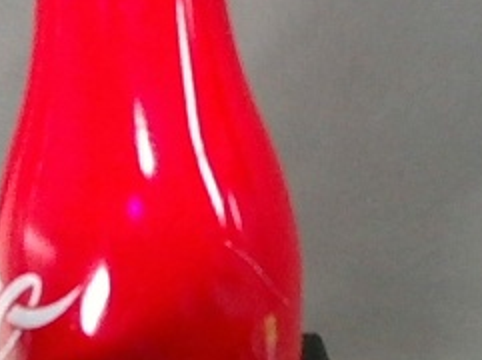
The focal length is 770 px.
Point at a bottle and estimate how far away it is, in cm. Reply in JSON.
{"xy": [145, 265], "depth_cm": 11.0}
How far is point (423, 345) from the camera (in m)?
0.257
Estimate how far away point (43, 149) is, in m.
0.113
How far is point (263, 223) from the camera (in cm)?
11.7
